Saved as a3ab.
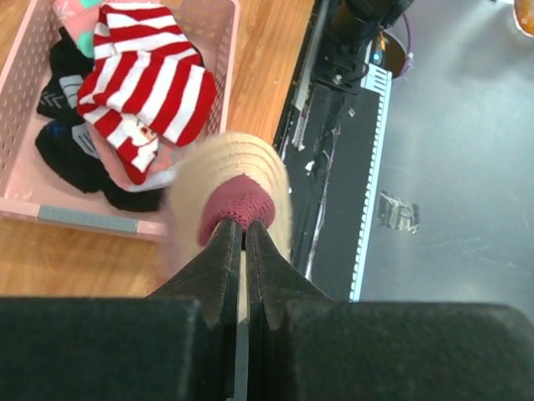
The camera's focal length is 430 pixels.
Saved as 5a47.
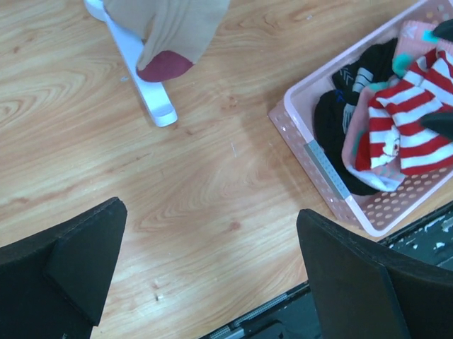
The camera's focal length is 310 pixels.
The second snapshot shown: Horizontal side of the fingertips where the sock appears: right
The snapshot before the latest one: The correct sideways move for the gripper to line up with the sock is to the left.
